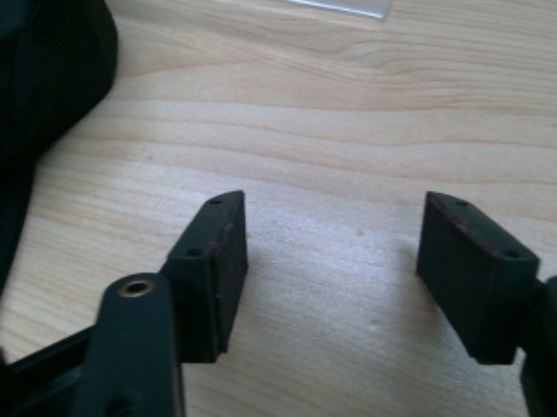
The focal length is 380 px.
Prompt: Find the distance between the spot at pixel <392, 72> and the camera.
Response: Approximately 15.4cm.

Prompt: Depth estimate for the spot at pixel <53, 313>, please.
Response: Roughly 11.6cm.

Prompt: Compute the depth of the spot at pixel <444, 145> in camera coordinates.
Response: Close to 13.6cm.

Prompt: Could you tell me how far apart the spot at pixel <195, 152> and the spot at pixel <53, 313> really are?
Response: roughly 6.8cm

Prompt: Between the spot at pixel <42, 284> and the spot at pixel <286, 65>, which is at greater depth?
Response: The spot at pixel <286, 65>.

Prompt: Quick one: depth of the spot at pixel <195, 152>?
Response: Maybe 14.1cm.

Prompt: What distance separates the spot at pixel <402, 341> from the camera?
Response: I'd say 10.5cm.

